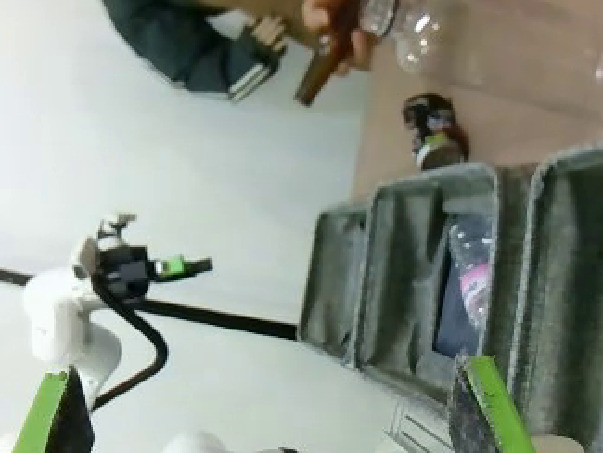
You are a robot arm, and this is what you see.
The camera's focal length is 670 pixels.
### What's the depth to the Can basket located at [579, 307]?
468 mm or so.

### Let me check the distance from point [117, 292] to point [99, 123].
Straight line: 559 mm.

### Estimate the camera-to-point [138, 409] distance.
It's 1522 mm away.

